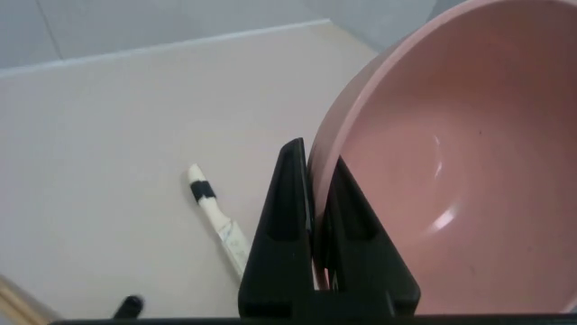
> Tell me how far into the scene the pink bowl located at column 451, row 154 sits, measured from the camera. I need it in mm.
~157 mm
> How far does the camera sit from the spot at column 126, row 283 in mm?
~285 mm
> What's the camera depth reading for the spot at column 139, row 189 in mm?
~356 mm
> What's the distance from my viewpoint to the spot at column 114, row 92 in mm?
~460 mm
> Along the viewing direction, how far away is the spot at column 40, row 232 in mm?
~299 mm
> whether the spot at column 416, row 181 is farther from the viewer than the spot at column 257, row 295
yes
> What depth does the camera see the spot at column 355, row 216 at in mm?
~84 mm
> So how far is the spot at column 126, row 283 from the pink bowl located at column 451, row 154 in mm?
~299 mm
